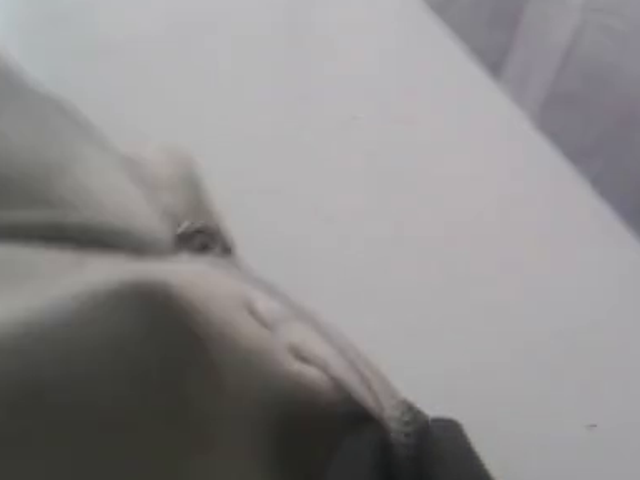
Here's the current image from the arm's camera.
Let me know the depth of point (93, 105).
523 mm
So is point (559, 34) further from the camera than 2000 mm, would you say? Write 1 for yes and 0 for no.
0
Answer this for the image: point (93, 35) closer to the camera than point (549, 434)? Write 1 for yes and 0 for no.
0
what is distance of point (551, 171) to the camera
597 mm
